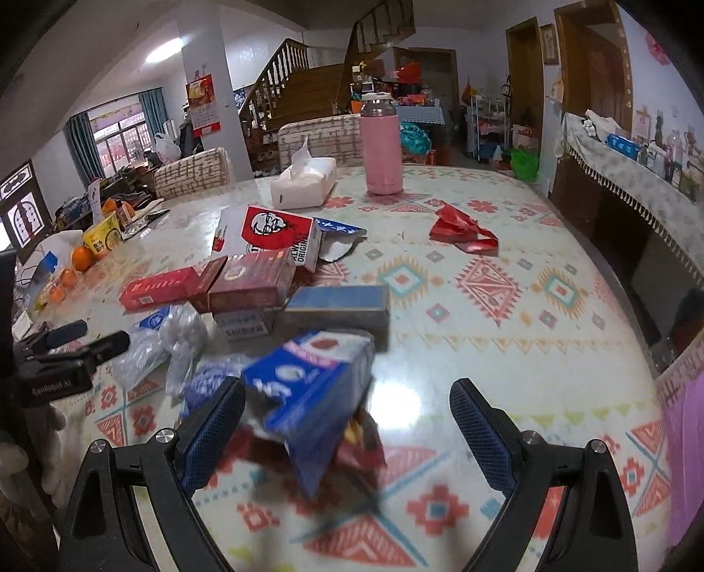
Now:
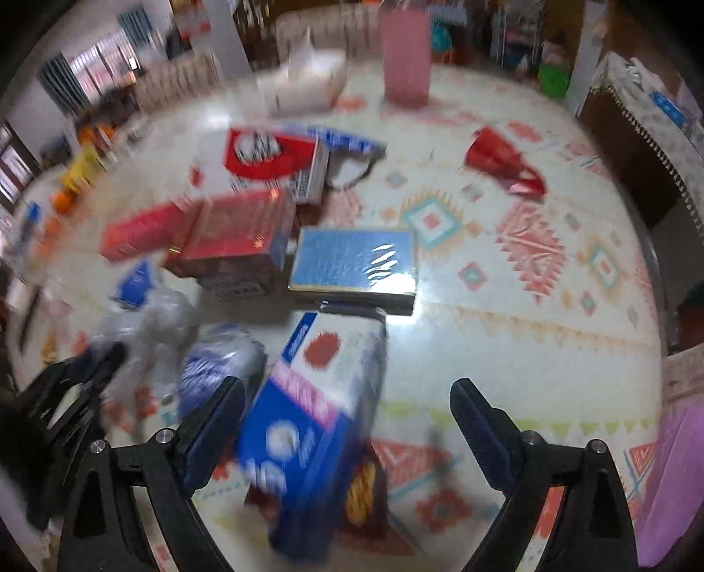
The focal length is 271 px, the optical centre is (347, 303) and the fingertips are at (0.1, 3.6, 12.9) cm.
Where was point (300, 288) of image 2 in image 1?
[299, 310]
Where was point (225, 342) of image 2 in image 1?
[233, 361]
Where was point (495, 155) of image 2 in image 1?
[455, 225]
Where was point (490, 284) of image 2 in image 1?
[452, 317]
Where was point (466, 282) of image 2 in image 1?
[432, 317]
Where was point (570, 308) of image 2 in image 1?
[531, 324]
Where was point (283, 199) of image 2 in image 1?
[287, 258]
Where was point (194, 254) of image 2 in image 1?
[216, 289]
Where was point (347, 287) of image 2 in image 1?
[336, 308]
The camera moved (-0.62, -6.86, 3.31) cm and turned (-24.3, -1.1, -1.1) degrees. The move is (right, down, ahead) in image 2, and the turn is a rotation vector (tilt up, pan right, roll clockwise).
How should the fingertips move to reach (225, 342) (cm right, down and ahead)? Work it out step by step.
In image 1: (233, 361)
Lens distortion: small
Corrected for the turn = (233, 361) rotated by (24.3, 1.1, 1.1) degrees = (239, 242)
Shift in y = 242 - 342 = -100 px
Pixels from centre = 242 - 303 = -61 px
Depth = (focal length · move down - pixels from centre · move ahead) / shift = (271 · (-6.86) - (-61) · 3.31) / (-100) = (-1859.06 - (-201.91)) / (-100) = -1657.15 / (-100) = 16.6 cm
Right of the camera ≈ -8.1 cm
Down from the camera ≈ 2.6 cm
From the fingertips = (right, down, depth) - fingertips = (-8.1, 2.6, 16.6) - (0.1, 3.6, 12.9) = (-8.2, -1.0, 3.7) cm
Between the fingers? no
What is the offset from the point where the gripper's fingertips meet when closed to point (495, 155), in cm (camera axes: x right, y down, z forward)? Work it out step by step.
In image 1: (455, 225)
Lens distortion: too large to triangulate
Depth by eye ≈ 21.6 cm
Right of the camera ≈ 15.2 cm
Down from the camera ≈ -15.2 cm
From the fingertips = (right, down, depth) - fingertips = (15.2, -15.2, 21.6) - (0.1, 3.6, 12.9) = (15.1, -18.8, 8.7) cm
Between the fingers? no
